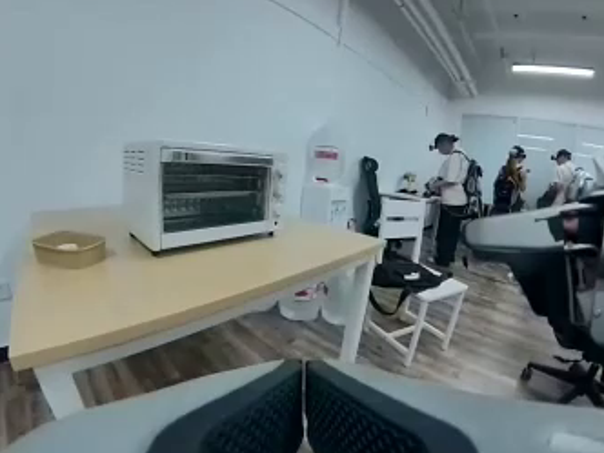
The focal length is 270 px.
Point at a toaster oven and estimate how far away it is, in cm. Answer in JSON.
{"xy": [202, 195], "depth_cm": 68.4}
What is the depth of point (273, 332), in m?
1.666
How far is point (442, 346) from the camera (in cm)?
154.0
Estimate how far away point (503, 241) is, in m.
0.187
